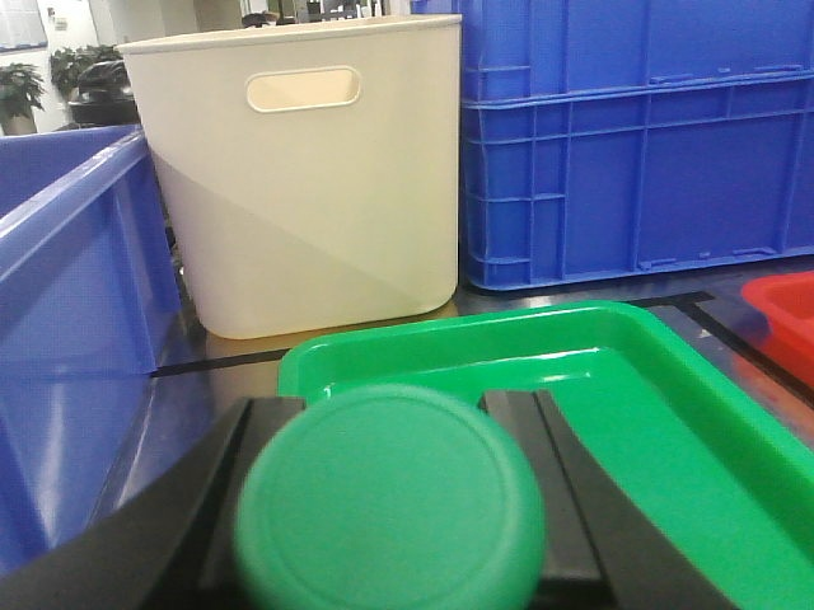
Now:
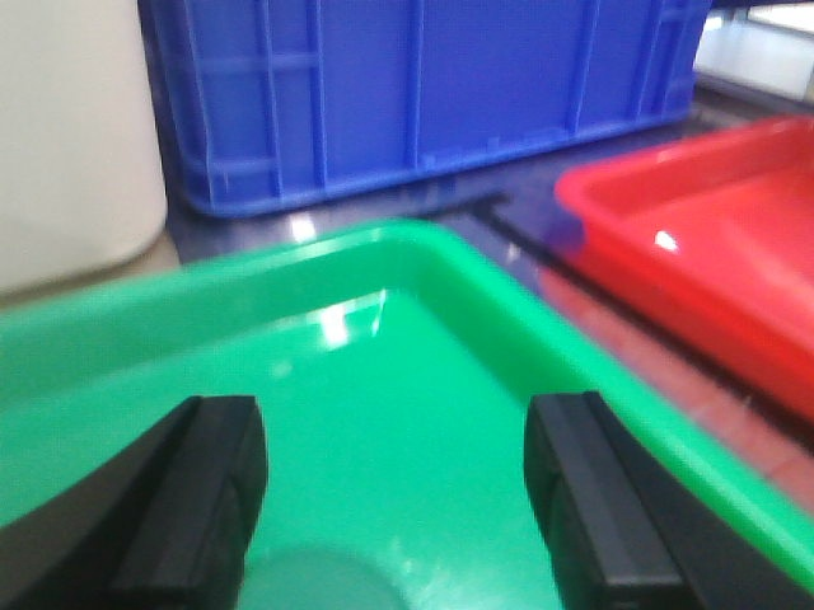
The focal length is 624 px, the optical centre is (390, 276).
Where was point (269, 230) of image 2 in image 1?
[520, 305]
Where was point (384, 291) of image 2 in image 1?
[597, 347]
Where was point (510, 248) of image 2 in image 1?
[703, 331]
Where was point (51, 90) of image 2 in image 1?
[410, 212]
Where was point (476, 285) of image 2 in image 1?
[659, 344]
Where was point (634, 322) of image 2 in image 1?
[791, 388]
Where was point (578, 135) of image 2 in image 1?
[785, 254]
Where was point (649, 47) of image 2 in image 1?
out of view
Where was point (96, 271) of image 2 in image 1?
[412, 318]
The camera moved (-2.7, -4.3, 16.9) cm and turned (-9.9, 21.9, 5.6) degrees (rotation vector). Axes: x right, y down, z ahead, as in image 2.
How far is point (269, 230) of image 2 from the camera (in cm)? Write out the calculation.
Same point in image 1: (520, 305)
Lens distortion: small
With the camera's turn undone = (520, 305) rotated by (9.9, -21.9, -5.6) degrees = (275, 195)
Parallax in y = 195 − 230 = -35 px
Pixels from centre = 195 − 276 = -81 px
Depth = (focal length × move down − pixels from centre × move ahead) / parallax = (624 × (-4.3) − (-81) × 16.9) / (-35) = (-2683.2 − (-1368.9)) / (-35) = -1314.3 / (-35) = 37.6 cm
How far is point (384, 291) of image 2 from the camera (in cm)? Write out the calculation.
Same point in image 1: (597, 347)
Lens distortion: small
With the camera's turn undone = (597, 347) rotated by (9.9, -21.9, -5.6) degrees = (351, 229)
Parallax in y = 229 − 291 = -62 px
Pixels from centre = 229 − 276 = -47 px
Depth = (focal length × move down − pixels from centre × move ahead) / parallax = (624 × (-4.3) − (-47) × 16.9) / (-62) = (-2683.2 − (-794.3)) / (-62) = -1888.9 / (-62) = 30.5 cm
